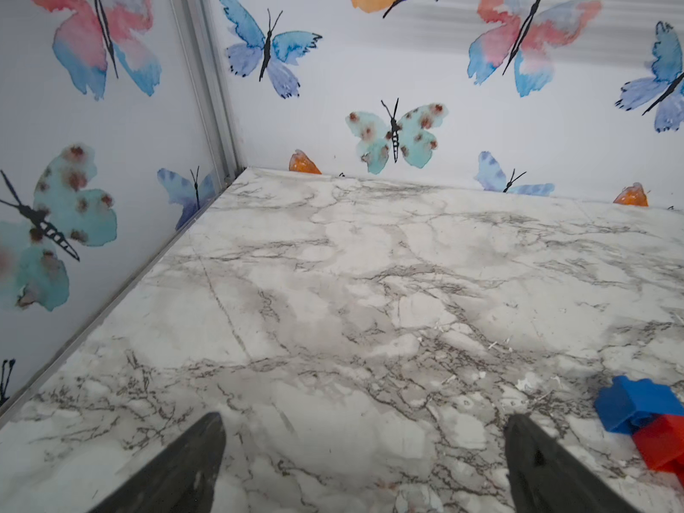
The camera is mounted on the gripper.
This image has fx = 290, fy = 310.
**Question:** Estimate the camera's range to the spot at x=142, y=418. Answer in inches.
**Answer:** 7.6

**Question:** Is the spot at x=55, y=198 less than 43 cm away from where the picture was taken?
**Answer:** yes

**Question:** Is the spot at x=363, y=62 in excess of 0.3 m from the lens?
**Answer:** yes

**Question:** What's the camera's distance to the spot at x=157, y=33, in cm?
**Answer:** 36.6

